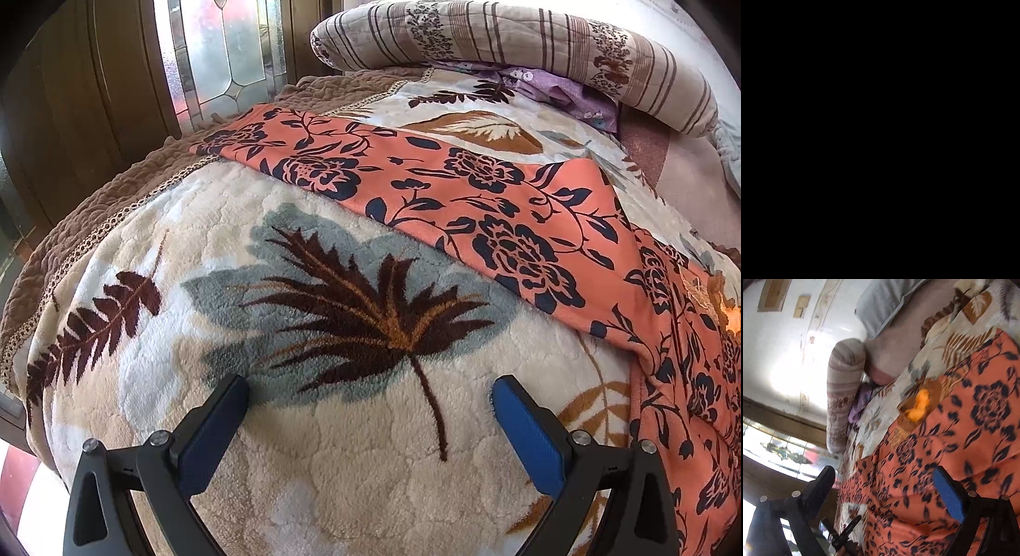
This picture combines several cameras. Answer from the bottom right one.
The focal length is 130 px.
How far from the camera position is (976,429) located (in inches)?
5.90

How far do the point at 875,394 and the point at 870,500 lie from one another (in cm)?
45.9

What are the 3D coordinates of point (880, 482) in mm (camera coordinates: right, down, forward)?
(-3, 173, 319)

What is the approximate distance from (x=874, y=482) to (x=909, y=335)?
511mm

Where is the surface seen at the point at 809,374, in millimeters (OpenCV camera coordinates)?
(-582, -361, 906)

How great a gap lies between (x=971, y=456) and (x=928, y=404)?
0.155 metres

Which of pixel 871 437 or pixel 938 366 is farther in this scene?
pixel 871 437

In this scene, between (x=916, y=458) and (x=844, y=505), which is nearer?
(x=916, y=458)

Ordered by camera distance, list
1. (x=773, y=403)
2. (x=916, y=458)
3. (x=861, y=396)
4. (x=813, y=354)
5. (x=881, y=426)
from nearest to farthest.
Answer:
(x=916, y=458)
(x=881, y=426)
(x=861, y=396)
(x=813, y=354)
(x=773, y=403)

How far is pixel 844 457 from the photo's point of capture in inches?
31.58

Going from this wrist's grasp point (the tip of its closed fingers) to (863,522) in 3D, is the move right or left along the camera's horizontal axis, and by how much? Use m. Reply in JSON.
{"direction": "left", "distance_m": 0.065}

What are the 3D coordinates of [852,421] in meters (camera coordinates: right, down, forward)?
(-0.156, 0.021, 0.691)

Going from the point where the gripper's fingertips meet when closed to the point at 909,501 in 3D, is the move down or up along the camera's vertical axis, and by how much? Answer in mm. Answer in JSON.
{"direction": "down", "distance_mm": 110}

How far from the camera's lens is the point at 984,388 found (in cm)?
15.3

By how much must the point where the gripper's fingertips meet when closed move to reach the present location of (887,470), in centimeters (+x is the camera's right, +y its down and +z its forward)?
(1.3, 8.8, 19.2)

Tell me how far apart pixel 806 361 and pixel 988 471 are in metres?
1.104

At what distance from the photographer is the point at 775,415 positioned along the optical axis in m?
1.034

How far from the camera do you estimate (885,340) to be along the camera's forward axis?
451 mm

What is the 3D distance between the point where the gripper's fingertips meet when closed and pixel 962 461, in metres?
0.112

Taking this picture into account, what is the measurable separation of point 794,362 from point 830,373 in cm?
65.4

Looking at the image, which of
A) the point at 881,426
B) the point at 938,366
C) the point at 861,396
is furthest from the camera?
the point at 861,396

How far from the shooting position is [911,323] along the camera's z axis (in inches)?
14.34

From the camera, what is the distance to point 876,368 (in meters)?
0.549

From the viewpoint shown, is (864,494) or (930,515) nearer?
(930,515)

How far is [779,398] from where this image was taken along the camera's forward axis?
108.6 centimetres

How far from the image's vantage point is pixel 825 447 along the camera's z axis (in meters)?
1.175

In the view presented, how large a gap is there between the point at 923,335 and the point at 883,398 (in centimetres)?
31.0
